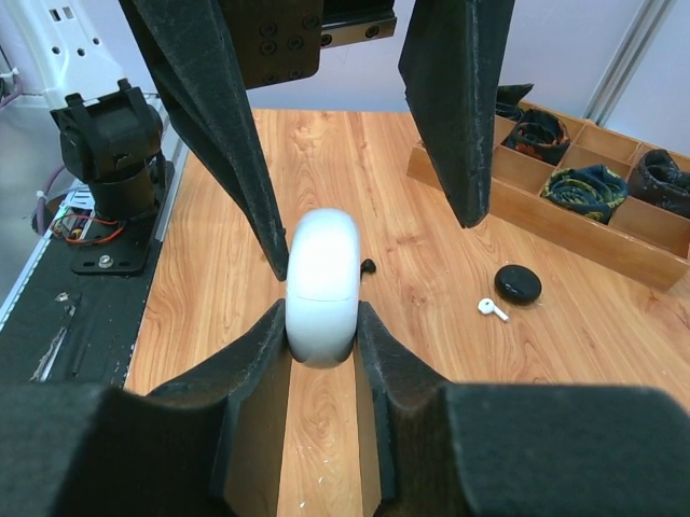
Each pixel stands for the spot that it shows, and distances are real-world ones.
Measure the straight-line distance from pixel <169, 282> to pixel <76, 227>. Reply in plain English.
Looks like 14.4 cm.
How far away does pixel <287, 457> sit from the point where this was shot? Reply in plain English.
32.2 cm from the camera.
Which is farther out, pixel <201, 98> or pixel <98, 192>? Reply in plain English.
Pixel <98, 192> is the farther one.
